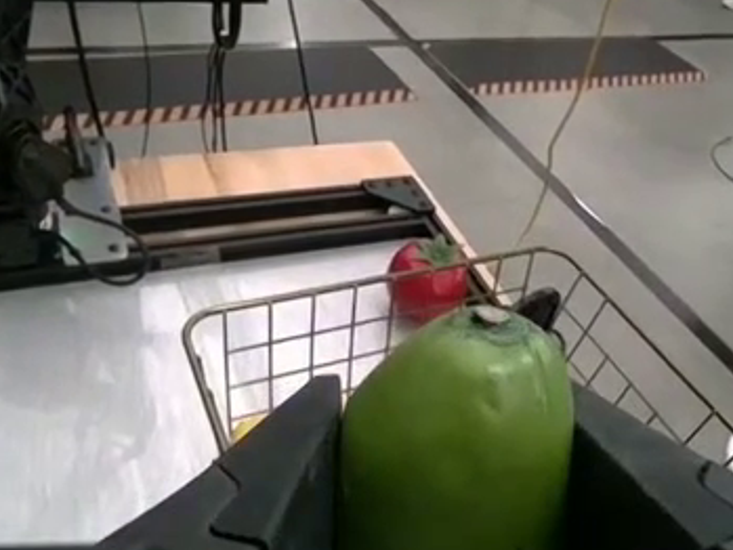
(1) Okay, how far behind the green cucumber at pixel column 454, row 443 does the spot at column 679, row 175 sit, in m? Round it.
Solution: approximately 2.7m
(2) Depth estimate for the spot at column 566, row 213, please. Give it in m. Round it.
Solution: approximately 2.4m
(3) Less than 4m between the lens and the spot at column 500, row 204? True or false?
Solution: true
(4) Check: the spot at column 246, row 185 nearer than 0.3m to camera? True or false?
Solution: false
